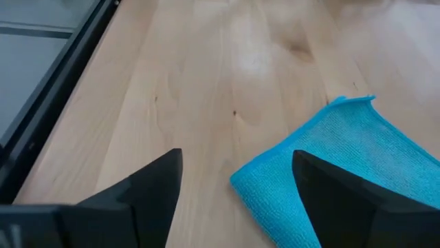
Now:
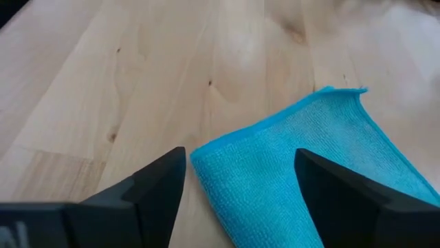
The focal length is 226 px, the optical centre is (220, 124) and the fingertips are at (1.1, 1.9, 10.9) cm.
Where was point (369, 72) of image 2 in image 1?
[378, 75]
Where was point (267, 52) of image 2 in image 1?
[278, 76]
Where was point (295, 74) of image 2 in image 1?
[307, 91]
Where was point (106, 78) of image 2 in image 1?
[151, 124]
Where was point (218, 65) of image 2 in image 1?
[238, 95]
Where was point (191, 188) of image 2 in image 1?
[235, 205]
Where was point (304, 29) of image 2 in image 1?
[309, 46]
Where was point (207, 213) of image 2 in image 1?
[252, 224]
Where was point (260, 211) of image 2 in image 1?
[295, 217]
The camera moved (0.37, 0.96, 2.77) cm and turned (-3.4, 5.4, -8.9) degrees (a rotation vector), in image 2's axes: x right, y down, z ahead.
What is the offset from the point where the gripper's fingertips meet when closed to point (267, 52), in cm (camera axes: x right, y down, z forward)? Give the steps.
Match in image 1: (278, 76)
Lens distortion: small
Corrected for the turn = (278, 76) rotated by (3.4, -5.4, 8.9) degrees = (264, 71)
Disparity in y = 71 − 52 = 19 px
Pixels from centre = 71 − 124 = -53 px
Depth = (focal length × move down − pixels from centre × move ahead) ÷ disparity = (226 × 0.96 − (-53) × 2.77) ÷ 19 = (216.96 − (-146.81)) ÷ 19 = 363.77 ÷ 19 = 19.1 cm
Right of the camera = (x − centre x) × depth ÷ focal length = (267 − 220) × 19.1 ÷ 226 = 4.0 cm
Down from the camera = (y − centre y) × depth ÷ focal length = (52 − 124) × 19.1 ÷ 226 = -6.1 cm
From the fingertips = (right, down, depth) − fingertips = (4.0, -6.1, 19.1) − (1.1, 1.9, 10.9) = (2.9, -8.0, 8.2) cm
Between the fingers? no
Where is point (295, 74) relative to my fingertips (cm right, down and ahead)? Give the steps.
Match in image 1: (307, 91)
Lens distortion: small
Corrected for the turn = (307, 91) rotated by (3.4, -5.4, 8.9) degrees = (289, 90)
Disparity in y = 90 − 74 = 16 px
Pixels from centre = 90 − 124 = -34 px
Depth = (focal length × move down − pixels from centre × move ahead) ÷ disparity = (226 × 0.96 − (-34) × 2.77) ÷ 16 = (216.96 − (-94.18)) ÷ 16 = 311.14 ÷ 16 = 19.4 cm
Right of the camera = (x − centre x) × depth ÷ focal length = (295 − 220) × 19.4 ÷ 226 = 6.4 cm
Down from the camera = (y − centre y) × depth ÷ focal length = (74 − 124) × 19.4 ÷ 226 = -4.3 cm
From the fingertips = (right, down, depth) − fingertips = (6.4, -4.3, 19.4) − (1.1, 1.9, 10.9) = (5.3, -6.2, 8.5) cm
Between the fingers? no
